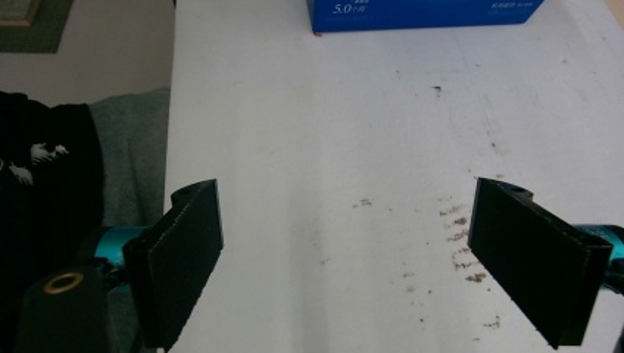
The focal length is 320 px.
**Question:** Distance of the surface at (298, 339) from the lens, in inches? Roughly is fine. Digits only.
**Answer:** 9

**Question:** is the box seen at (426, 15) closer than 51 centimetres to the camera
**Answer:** Yes.

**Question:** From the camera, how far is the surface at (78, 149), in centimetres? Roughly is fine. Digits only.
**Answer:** 35

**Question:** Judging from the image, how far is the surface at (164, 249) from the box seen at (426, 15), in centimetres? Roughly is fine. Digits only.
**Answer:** 35

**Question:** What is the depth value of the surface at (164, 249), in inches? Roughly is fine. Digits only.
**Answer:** 3

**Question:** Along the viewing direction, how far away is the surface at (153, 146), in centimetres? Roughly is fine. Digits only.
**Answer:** 38

